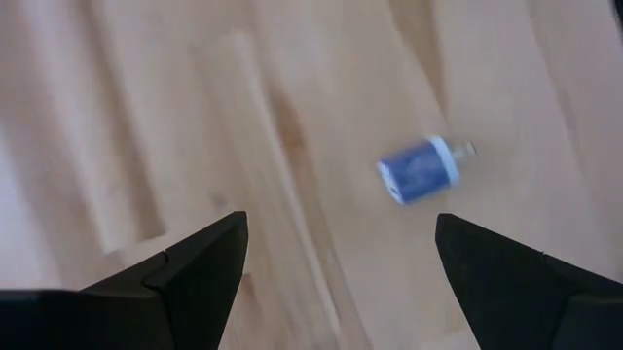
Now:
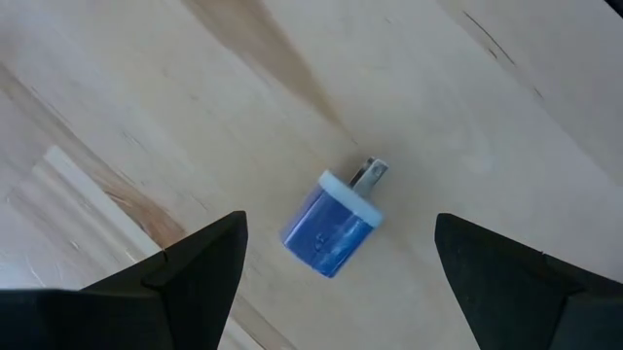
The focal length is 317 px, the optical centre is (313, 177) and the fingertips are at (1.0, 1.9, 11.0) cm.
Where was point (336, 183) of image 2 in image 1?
[443, 145]
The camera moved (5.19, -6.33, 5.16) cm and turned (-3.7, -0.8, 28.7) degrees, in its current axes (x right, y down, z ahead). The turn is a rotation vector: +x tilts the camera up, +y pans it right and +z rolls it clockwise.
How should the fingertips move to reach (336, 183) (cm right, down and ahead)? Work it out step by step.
In image 1: (443, 145)
Lens distortion: small
With the camera's turn undone = (443, 145) rotated by (3.7, 0.8, -28.7) degrees = (413, 64)
Parallax in y = 64 − 183 = -119 px
Pixels from centre = 64 − 177 = -113 px
Depth = (focal length × move down − pixels from centre × move ahead) / parallax = (317 × (-6.33) − (-113) × 5.16) / (-119) = (-2006.61 − (-583.08)) / (-119) = -1423.53 / (-119) = 12.0 cm
Right of the camera = (x − centre x) × depth / focal length = (336 − 313) × 12.0 / 317 = 0.9 cm
Down from the camera = (y − centre y) × depth / focal length = (183 − 177) × 12.0 / 317 = 0.2 cm
Offset = (right, down, depth) − fingertips = (0.9, 0.2, 12.0) − (1.0, 1.9, 11.0) = (-0.1, -1.7, 1.0) cm
Between the fingers? no
